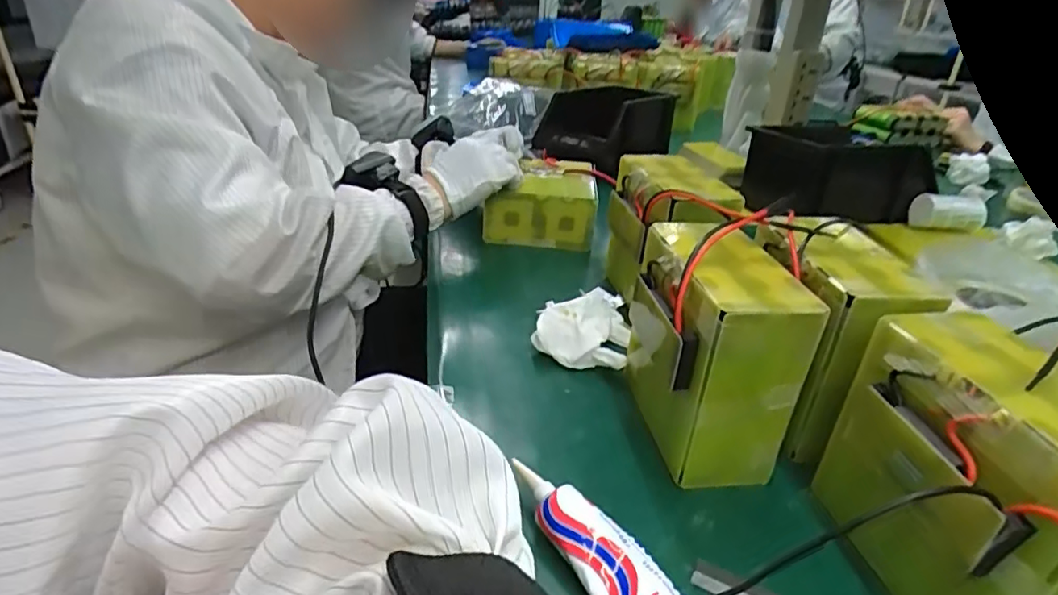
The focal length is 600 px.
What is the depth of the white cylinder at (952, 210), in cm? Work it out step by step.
Edges: (908, 210), (987, 215)
Physical span ≈ 11.5 cm
Span in the image = √((987 - 908)² + (215 - 210)²) = 79 px
Depth = focal length · physical span / span in the image = 600 · 11.5 / 79 = 87.3 cm
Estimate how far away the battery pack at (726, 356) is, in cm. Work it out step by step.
Edges: (710, 223), (710, 488)
Physical span ≈ 20.2 cm
Span in the image = 488 - 223 = 265 px
Depth = focal length · physical span / span in the image = 600 · 20.2 / 265 = 45.7 cm
